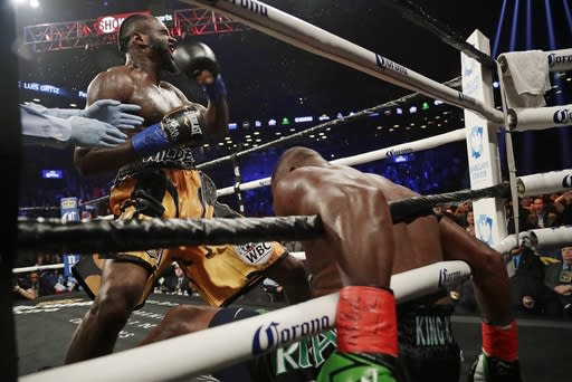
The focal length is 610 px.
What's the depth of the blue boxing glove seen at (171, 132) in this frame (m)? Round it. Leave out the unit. 2.5
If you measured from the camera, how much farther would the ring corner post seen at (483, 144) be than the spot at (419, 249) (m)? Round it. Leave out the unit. 0.8
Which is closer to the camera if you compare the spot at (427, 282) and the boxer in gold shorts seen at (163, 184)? spot at (427, 282)
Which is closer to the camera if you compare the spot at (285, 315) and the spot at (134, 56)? spot at (285, 315)
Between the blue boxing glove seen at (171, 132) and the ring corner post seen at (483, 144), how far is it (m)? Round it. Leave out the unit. 1.5
